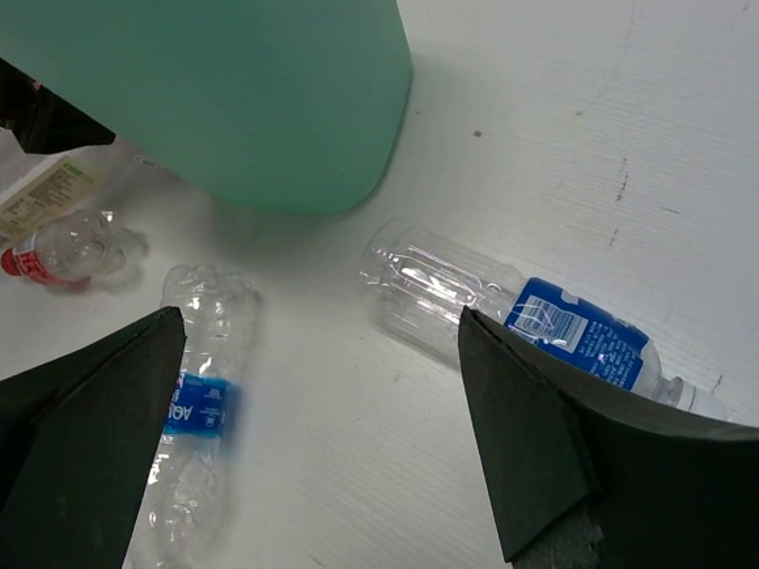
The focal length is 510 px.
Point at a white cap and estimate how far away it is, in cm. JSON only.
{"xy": [698, 402], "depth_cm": 25.9}
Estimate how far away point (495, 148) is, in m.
0.390
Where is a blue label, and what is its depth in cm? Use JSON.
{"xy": [560, 323], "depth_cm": 27.4}
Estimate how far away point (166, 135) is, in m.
0.303
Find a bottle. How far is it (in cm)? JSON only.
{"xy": [422, 277], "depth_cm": 36.7}
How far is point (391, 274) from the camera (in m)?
0.376
